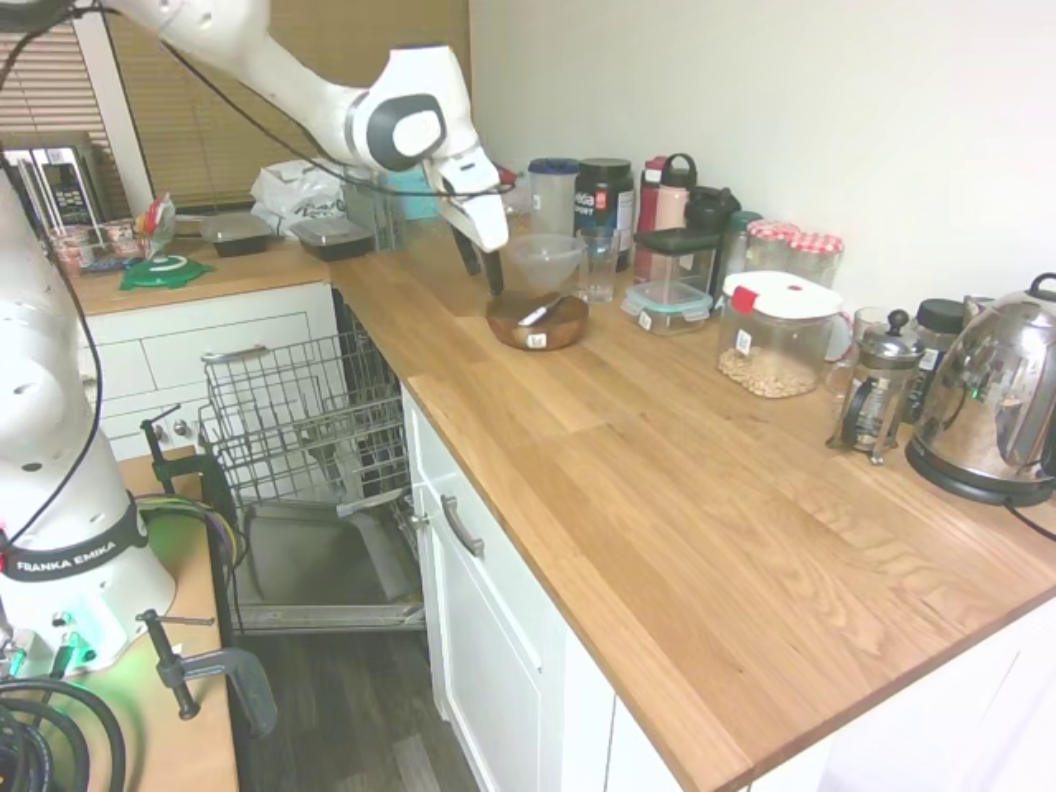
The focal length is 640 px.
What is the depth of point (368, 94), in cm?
76.8
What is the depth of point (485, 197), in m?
0.847
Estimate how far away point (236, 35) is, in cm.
61.0
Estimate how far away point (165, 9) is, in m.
0.571
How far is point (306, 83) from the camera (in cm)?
78.5
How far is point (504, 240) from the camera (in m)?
0.878
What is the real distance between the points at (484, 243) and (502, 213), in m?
0.046
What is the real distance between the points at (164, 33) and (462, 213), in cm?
39.9
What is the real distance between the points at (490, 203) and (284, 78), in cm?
28.3
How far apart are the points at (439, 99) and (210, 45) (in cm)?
27.2
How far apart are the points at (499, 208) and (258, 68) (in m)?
0.320
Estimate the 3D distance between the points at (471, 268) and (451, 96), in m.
0.286
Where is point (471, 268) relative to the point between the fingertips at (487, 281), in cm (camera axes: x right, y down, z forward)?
-2.8, -2.5, 2.1
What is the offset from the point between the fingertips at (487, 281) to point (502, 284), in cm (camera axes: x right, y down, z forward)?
2.5, 1.2, -4.1
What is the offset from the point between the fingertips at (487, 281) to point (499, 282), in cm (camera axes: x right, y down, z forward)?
2.0, 1.1, -4.7
